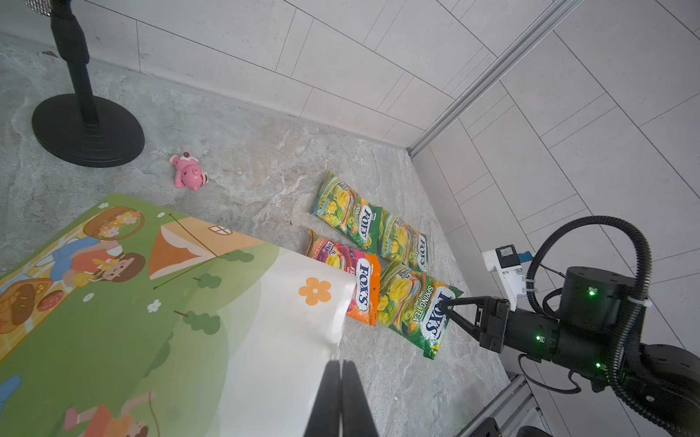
Question: Please tell me the depth of pixel (464, 197) as seen from the camera.
A. 0.778 meters B. 1.255 meters
Answer: A.

Question: Out of pixel (175, 271) and pixel (89, 172), which one is the farther away?
A. pixel (175, 271) B. pixel (89, 172)
Answer: B.

Question: Is pixel (72, 46) less than 0.1 meters out from the lens?
A. Yes B. No
Answer: B.

Question: Of the two, pixel (90, 249) and pixel (352, 170), which one is farther back?
A. pixel (352, 170) B. pixel (90, 249)
Answer: A.

Question: Depth estimate for pixel (165, 355), please.
A. 0.156 meters B. 0.617 meters C. 0.310 meters
Answer: A.

